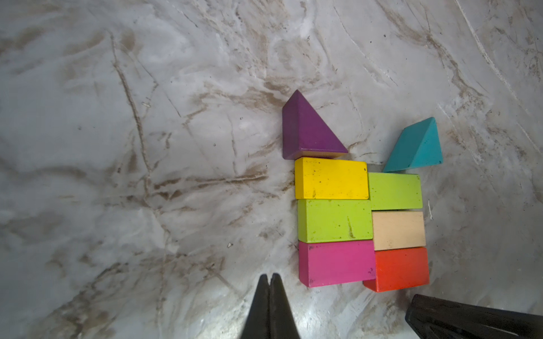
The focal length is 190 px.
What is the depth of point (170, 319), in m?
0.12
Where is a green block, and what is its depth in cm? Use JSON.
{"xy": [395, 191], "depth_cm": 16.7}
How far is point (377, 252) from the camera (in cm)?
15.5
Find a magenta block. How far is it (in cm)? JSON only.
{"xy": [336, 263], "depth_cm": 14.2}
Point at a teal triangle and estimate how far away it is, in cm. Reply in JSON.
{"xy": [417, 147], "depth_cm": 16.5}
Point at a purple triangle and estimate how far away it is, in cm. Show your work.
Position in the image: (308, 129)
Edge pixels: (282, 153), (323, 120)
Span in pixels = √((323 − 282)² + (153 − 120)²) = 53 px
True span ≈ 3.7 cm
Depth = focal length × true span ÷ span in pixels = 190 × 3.7 ÷ 53 = 13.3 cm
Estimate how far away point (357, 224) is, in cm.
15.1
